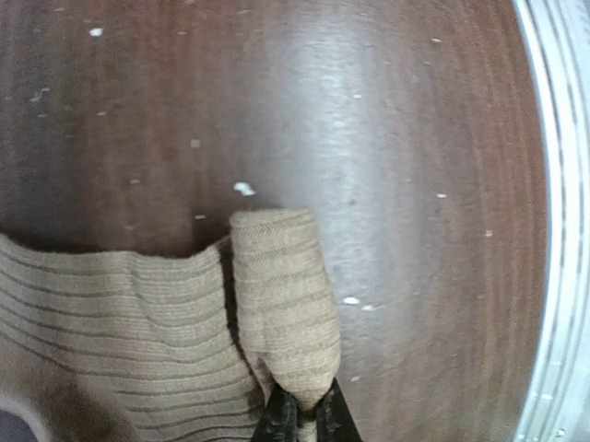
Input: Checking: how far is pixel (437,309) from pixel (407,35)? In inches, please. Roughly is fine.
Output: 4
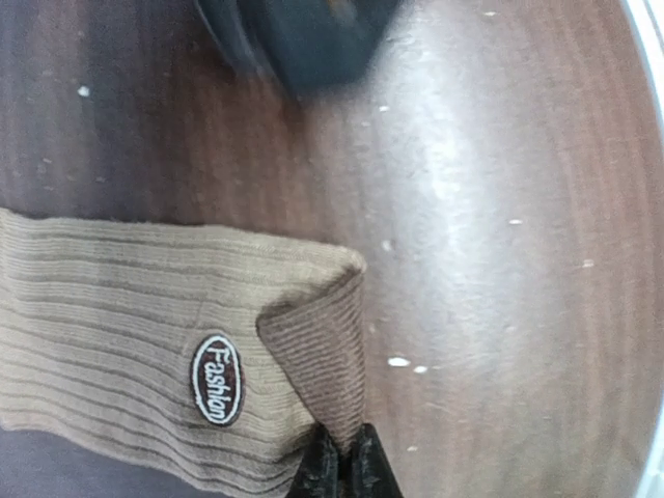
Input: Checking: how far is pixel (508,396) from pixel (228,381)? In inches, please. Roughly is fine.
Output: 3
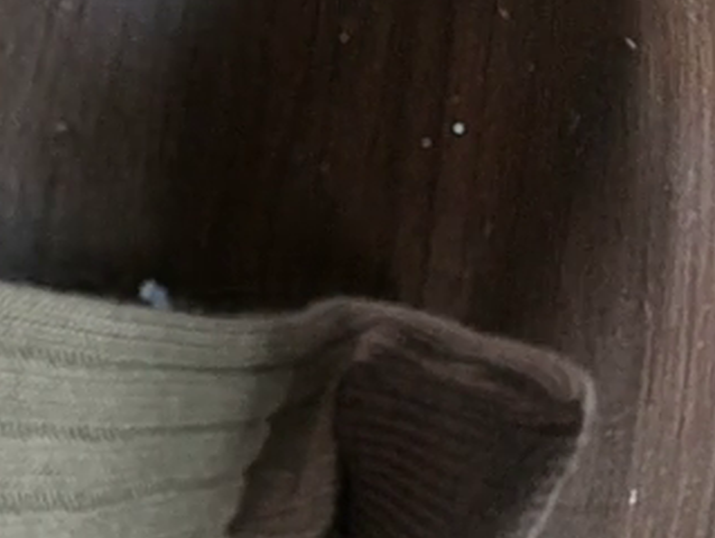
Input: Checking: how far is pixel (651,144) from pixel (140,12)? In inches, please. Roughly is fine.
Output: 4
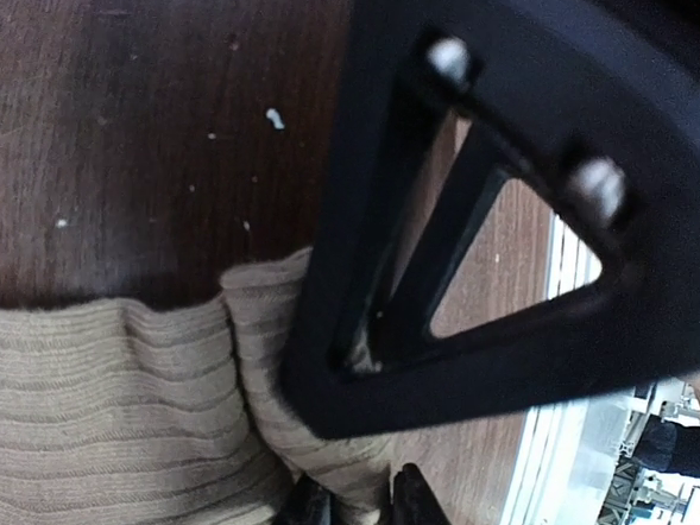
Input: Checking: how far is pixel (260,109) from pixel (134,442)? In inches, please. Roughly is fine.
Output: 3
